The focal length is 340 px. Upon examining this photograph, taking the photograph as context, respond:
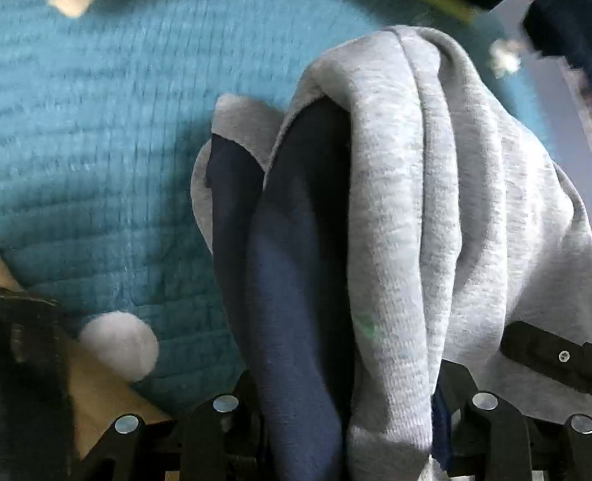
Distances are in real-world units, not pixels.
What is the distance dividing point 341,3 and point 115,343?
318 mm

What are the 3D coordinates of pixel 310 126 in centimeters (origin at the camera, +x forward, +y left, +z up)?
(9.2, -0.3, 3.2)

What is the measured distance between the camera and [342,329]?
85mm

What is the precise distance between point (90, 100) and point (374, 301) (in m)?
0.18

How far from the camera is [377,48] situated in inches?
3.70

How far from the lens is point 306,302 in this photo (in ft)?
0.28

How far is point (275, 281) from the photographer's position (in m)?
0.08

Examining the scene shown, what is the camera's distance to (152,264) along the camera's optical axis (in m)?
0.16

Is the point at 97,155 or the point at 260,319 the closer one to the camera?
the point at 260,319

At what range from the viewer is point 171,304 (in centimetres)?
16.0

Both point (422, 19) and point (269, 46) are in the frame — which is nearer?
point (269, 46)

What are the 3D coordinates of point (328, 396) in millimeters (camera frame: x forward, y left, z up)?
(79, -7, -39)

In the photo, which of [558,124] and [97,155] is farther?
[558,124]

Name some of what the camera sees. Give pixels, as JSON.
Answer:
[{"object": "sweatshirt", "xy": [410, 230]}]

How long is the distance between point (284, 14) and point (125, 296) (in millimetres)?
229

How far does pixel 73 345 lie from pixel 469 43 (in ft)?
1.73

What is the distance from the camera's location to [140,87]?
169 mm

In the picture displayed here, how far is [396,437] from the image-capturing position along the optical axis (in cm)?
6.9
